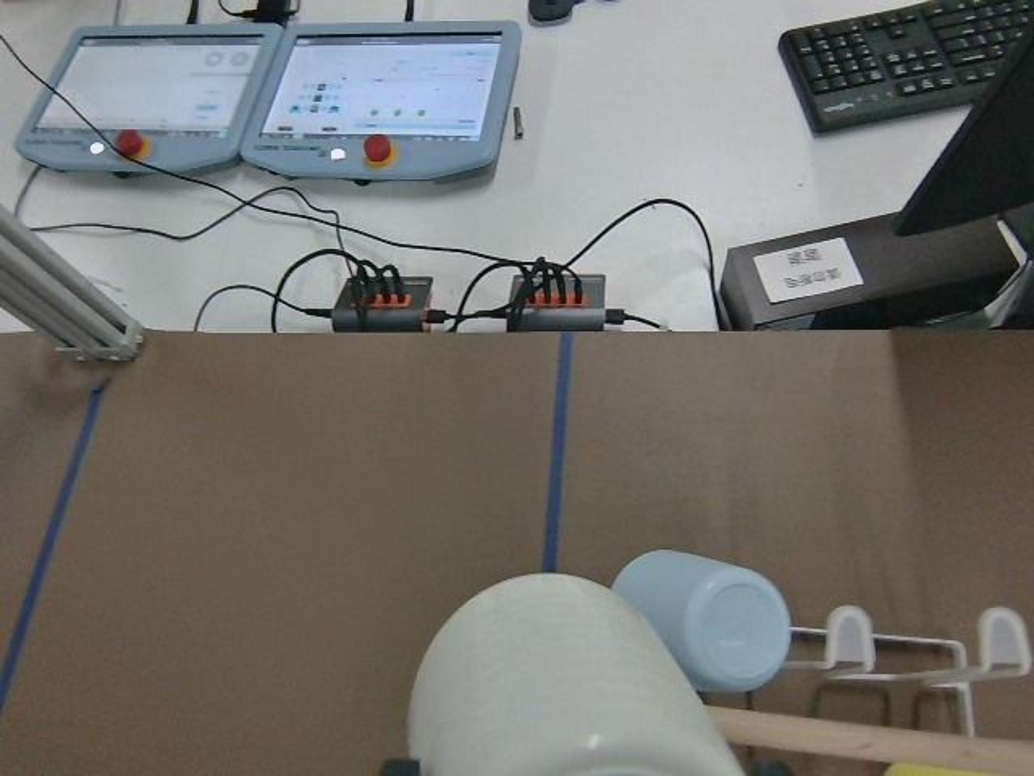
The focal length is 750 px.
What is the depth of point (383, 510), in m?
0.569
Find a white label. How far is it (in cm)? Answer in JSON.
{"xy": [819, 267], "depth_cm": 64.9}
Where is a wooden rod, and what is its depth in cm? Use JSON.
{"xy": [752, 728], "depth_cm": 32.5}
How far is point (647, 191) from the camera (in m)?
0.789
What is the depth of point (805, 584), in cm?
50.9
